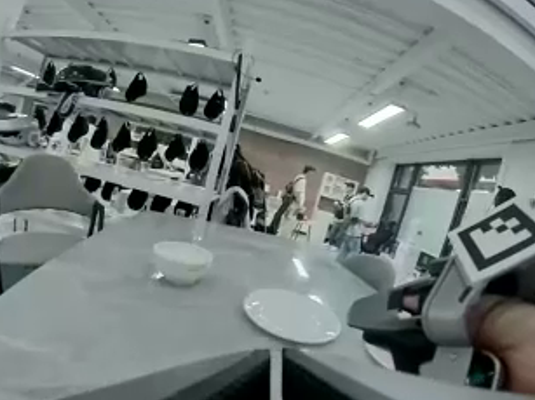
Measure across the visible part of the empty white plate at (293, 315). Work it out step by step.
Physical size ≈ 15.5 cm
Opposite edges: (243, 308), (341, 326)
Size in the image = √((341 − 243)² + (326 − 308)²) = 100 px
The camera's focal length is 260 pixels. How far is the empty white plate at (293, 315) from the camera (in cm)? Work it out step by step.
Depth = focal length × physical size ÷ size in the image = 260 × 15.5 ÷ 100 = 40.3 cm
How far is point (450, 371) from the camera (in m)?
0.135
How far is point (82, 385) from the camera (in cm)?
17.0
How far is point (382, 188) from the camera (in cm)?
495.4
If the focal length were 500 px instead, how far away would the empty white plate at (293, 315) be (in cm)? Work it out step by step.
Depth = focal length × physical size ÷ size in the image = 500 × 15.5 ÷ 100 = 77.5 cm
